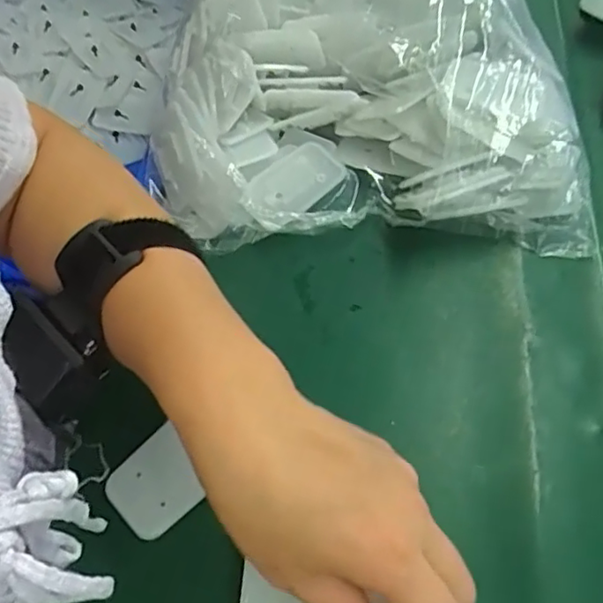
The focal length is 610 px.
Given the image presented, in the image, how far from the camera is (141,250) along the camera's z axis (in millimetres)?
264

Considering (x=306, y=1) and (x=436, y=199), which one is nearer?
(x=436, y=199)

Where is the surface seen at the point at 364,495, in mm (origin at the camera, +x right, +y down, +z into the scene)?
(22, 68, 215)

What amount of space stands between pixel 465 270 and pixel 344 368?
9.9cm

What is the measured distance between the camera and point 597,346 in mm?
345

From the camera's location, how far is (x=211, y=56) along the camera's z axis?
1.326 feet

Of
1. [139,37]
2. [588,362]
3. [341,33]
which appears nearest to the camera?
[588,362]

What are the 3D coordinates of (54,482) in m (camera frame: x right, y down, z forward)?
(-0.080, 0.059, 0.200)

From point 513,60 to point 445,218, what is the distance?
11.1 cm

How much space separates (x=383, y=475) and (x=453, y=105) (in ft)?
0.803

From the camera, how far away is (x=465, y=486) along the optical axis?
31.4 cm

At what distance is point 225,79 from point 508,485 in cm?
29.4

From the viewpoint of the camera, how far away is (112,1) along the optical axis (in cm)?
68.4

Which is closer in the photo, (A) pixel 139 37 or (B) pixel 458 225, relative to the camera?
(B) pixel 458 225

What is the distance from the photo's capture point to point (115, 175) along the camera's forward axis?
313 millimetres

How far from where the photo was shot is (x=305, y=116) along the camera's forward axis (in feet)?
1.371

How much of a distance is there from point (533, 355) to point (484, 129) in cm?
13.8

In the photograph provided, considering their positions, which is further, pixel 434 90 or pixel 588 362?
pixel 434 90

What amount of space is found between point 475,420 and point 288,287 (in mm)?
137

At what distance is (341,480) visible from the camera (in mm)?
217

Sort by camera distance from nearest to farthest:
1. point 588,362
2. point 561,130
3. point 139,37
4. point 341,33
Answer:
point 588,362, point 561,130, point 341,33, point 139,37

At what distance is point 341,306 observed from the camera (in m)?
0.372

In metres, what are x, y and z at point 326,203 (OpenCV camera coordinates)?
(0.016, -0.064, 0.391)
